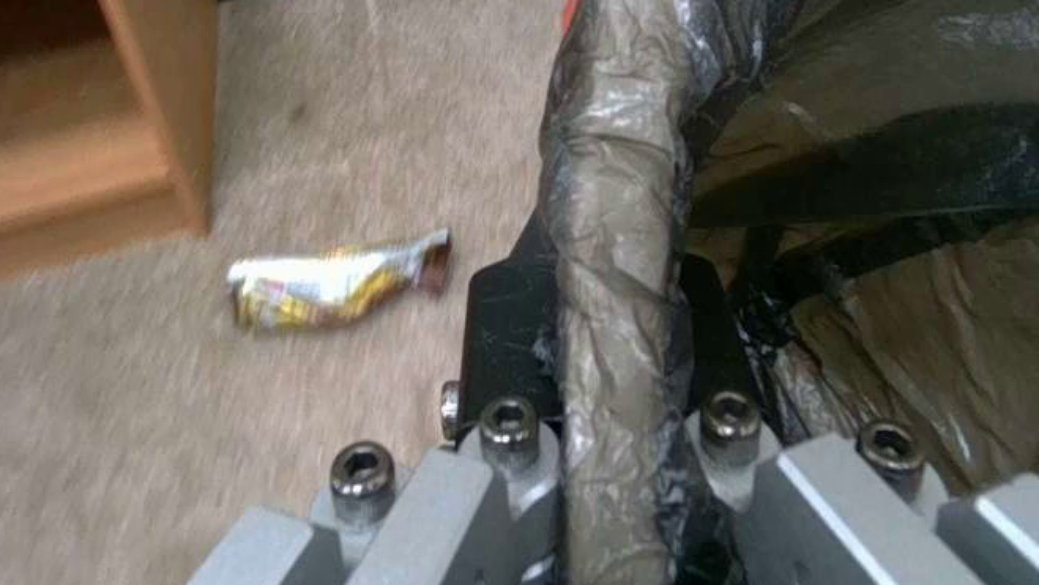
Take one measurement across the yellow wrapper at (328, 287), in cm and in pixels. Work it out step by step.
Actual span ≈ 20.5 cm
Opposite edges: (232, 302), (447, 269)
Span in the image = √((447 − 232)² + (302 − 269)²) = 218 px
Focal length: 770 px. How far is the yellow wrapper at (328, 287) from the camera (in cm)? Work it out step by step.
Depth = focal length × actual span ÷ span in the image = 770 × 20.5 ÷ 218 = 72.4 cm
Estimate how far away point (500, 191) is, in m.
0.810
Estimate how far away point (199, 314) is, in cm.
74.8
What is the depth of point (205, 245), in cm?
79.7
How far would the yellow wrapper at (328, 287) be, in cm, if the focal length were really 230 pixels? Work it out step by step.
Depth = focal length × actual span ÷ span in the image = 230 × 20.5 ÷ 218 = 21.6 cm
